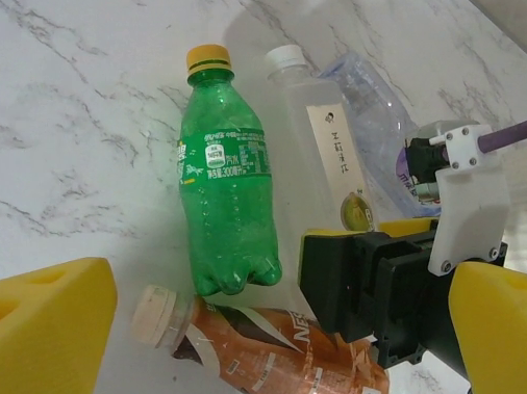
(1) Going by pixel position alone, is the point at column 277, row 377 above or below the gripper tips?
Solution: Below
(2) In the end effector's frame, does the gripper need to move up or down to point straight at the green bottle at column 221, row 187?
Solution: Down
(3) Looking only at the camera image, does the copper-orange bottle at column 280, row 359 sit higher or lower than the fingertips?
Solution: Lower
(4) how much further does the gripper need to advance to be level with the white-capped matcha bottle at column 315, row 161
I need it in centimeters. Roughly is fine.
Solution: 18 cm
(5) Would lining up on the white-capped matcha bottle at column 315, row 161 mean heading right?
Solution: Yes
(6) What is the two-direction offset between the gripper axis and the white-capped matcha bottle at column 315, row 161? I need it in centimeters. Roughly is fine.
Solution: 2 cm to the right, 7 cm down
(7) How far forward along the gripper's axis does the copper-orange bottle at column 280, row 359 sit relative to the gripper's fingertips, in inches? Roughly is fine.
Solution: 3 in
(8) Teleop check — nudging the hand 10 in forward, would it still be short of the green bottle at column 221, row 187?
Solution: No
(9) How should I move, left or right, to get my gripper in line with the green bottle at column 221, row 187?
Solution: Left
